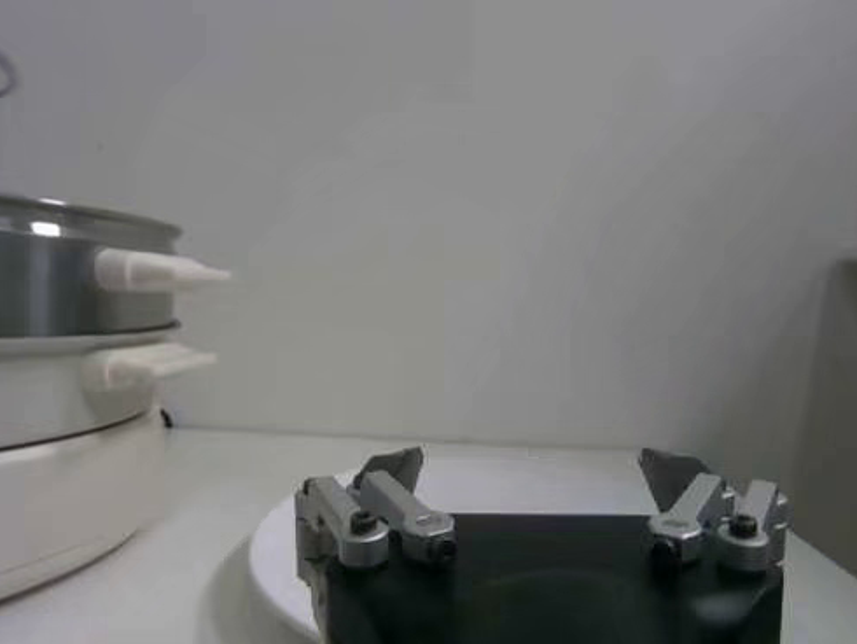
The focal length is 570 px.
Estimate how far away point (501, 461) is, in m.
0.601
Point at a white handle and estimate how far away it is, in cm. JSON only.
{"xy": [133, 272], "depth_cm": 33.3}
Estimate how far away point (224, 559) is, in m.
0.379
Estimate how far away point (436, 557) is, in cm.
14.0
